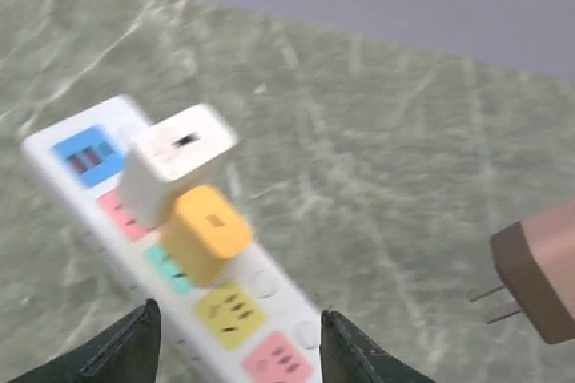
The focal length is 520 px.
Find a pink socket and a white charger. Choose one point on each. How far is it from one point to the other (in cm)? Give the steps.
Pink socket: at (276, 367), depth ~ 30.2 cm
White charger: at (180, 161), depth ~ 26.8 cm
Gap across the image ~ 12.4 cm
Depth gap = 30.2 - 26.8 = 3.4 cm
Total distance = sqrt(gap across the image**2 + depth gap**2) = sqrt(12.4**2 + 3.4**2) = 12.9 cm
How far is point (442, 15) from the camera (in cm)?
52.2
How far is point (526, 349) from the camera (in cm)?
43.0
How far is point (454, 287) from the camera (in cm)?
42.7
